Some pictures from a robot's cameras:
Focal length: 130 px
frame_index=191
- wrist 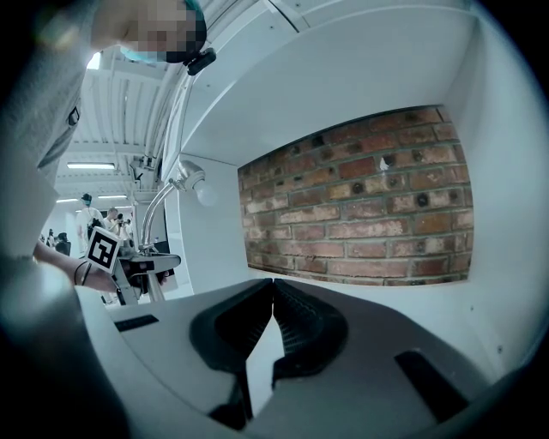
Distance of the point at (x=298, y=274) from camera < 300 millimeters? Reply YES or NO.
NO.
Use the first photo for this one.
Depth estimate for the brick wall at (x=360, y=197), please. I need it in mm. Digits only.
319
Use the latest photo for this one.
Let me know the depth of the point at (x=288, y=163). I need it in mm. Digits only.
444
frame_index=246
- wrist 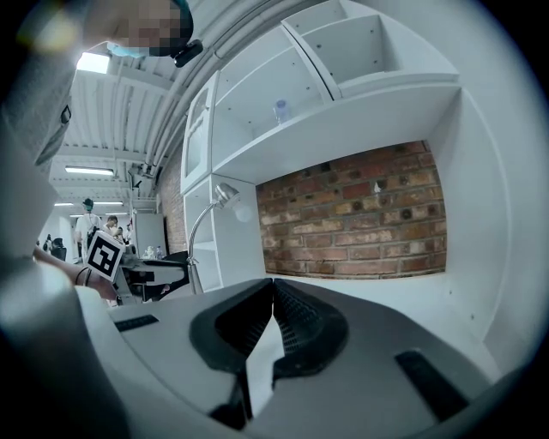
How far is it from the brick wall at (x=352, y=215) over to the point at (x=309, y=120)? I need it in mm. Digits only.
358
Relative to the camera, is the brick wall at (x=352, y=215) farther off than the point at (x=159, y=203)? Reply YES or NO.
NO.
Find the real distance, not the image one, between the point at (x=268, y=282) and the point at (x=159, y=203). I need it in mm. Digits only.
3352
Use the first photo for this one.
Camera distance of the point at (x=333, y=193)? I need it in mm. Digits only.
363
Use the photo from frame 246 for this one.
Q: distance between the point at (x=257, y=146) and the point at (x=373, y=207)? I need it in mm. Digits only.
425
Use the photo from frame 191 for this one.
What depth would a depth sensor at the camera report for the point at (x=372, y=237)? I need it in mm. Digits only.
305
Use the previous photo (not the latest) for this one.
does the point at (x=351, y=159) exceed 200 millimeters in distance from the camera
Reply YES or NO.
YES.
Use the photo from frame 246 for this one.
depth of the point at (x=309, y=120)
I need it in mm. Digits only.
221
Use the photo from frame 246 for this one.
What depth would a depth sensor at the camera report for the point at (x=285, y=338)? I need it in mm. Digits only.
83
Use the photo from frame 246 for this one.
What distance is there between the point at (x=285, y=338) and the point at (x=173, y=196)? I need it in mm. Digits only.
2183
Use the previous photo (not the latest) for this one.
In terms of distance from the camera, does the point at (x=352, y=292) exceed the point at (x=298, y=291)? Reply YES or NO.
YES.
